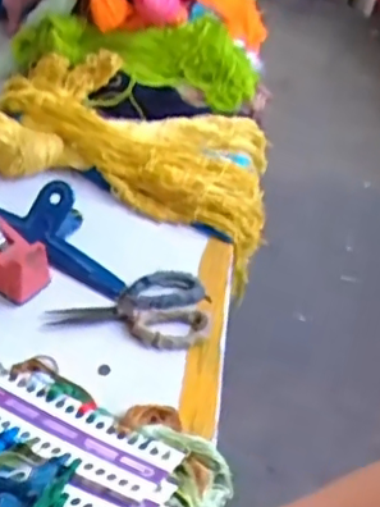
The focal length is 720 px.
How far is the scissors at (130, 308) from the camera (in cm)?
89.5
